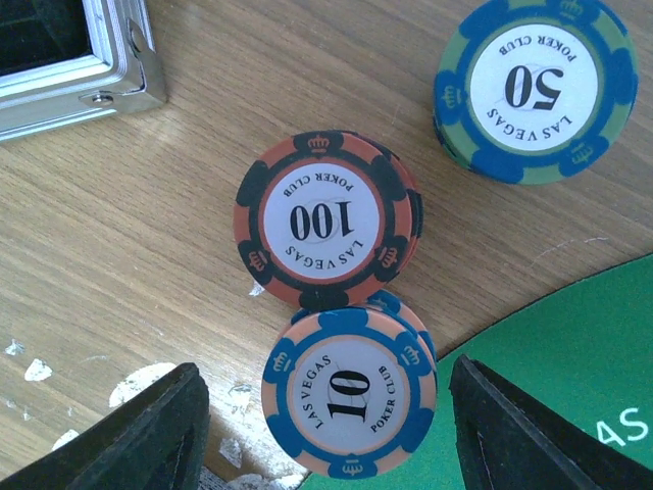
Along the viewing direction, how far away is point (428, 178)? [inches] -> 5.0 inches
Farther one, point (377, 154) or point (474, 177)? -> point (474, 177)
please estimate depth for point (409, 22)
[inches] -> 4.9 inches
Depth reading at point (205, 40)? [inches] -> 5.0 inches
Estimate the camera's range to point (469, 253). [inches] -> 5.0 inches
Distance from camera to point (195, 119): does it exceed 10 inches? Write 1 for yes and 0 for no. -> 0
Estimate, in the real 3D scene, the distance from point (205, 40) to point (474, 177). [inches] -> 3.8 inches
